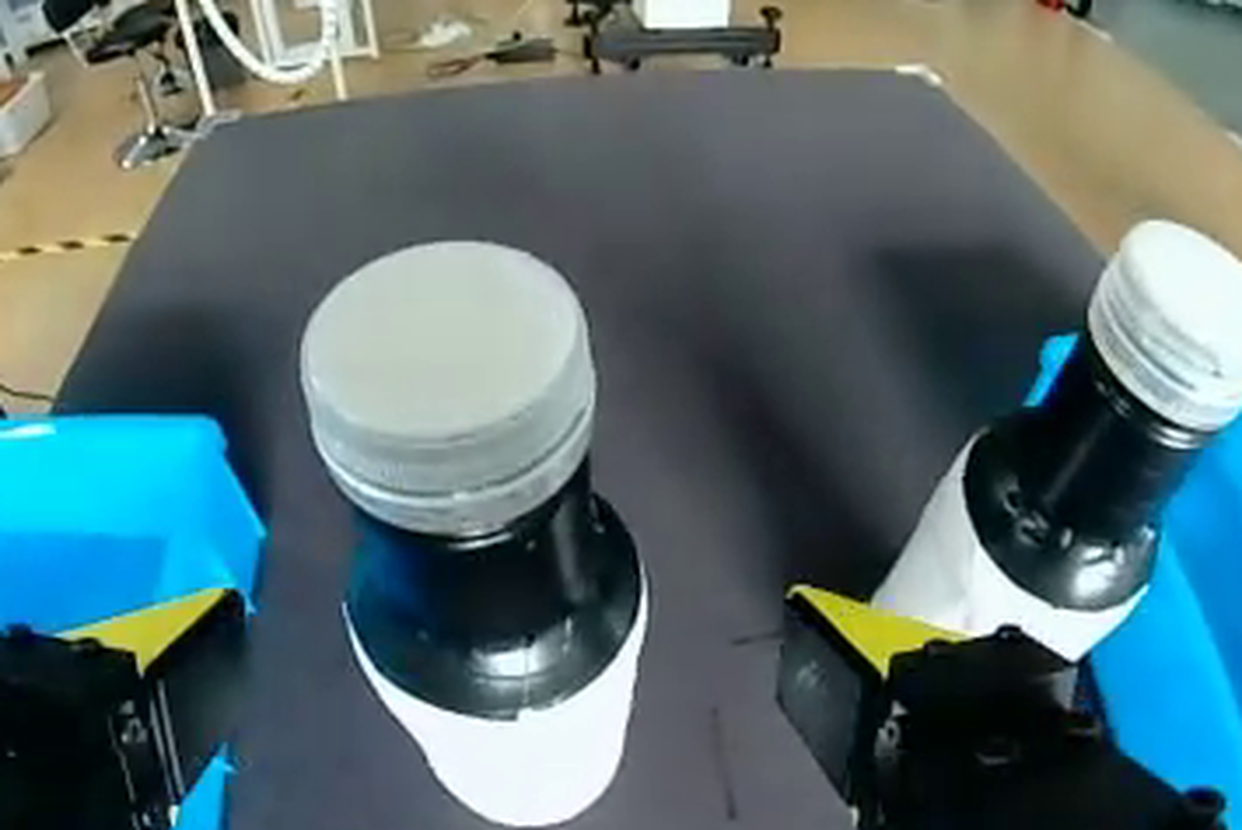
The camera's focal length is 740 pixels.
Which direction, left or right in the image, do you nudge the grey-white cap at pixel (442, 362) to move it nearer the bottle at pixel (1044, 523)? right
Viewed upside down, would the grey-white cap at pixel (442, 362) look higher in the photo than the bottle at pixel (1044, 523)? no
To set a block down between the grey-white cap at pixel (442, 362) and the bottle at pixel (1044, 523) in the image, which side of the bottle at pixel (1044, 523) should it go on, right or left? left
